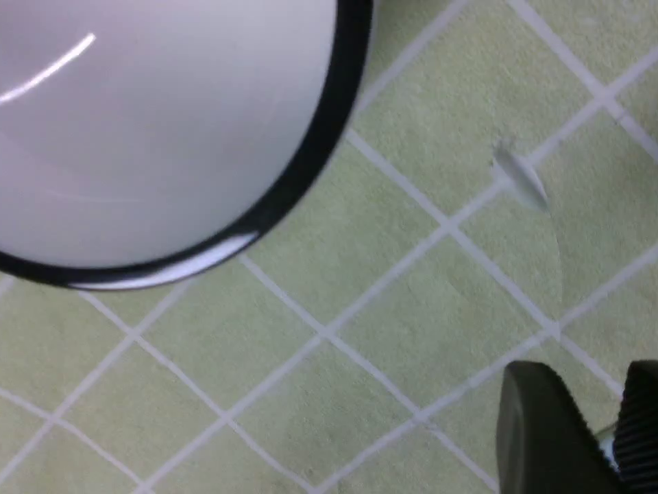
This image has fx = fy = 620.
sensor-to-spot at 346,204 distance (m) ... 0.164
the white bowl at 110,137 distance from lens (m) ... 0.148
the spot at 149,106 depth (m) ... 0.150
camera range gap the spot at 127,438 over the spot at 588,277 (m) ... 0.052
lens-to-spot at 536,95 distance (m) ... 0.145
the spot at 149,106 to the white bowl at 110,137 dist (m) ... 0.012
